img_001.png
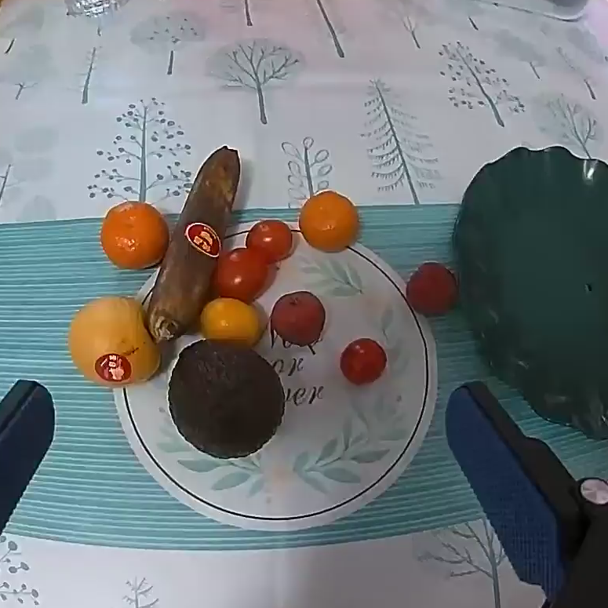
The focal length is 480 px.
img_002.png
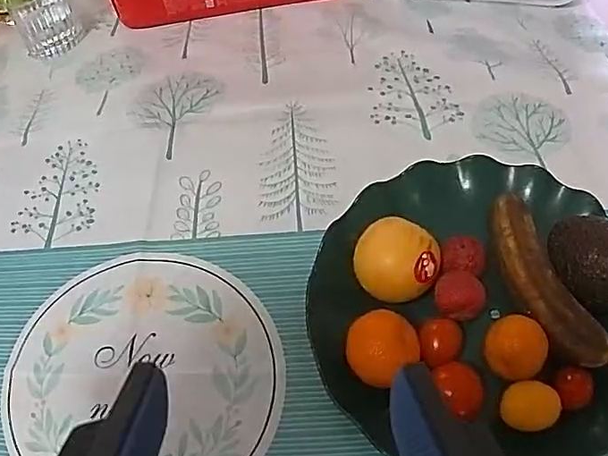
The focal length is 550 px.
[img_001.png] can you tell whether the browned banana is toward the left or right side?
left
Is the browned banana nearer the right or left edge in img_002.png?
right
